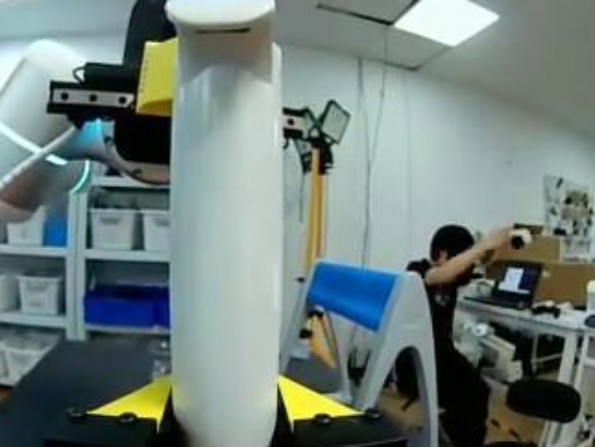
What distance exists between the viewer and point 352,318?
0.483 meters

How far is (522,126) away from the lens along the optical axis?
3.737m

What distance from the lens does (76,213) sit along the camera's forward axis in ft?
6.316

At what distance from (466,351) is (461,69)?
2.434 metres

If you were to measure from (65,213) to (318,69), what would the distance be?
2204 millimetres

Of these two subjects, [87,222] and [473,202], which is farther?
[473,202]

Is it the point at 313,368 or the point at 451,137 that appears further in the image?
the point at 451,137

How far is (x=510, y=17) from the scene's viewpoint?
7.226 feet

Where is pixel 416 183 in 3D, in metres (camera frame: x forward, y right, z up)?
(3.218, 1.024, 0.338)

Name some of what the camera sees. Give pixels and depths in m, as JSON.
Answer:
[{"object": "white pipette", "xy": [224, 270], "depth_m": 0.078}]

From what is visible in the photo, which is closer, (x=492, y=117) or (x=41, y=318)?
(x=41, y=318)

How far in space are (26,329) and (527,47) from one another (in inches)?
169.11

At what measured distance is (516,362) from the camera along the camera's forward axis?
2.618m

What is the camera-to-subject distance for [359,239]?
3.009 m

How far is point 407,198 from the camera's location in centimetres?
317.9

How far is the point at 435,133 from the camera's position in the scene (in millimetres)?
3320

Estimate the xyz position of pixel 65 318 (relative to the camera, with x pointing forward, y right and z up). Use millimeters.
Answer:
(1893, -1306, -546)

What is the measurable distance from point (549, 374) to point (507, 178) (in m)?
1.937
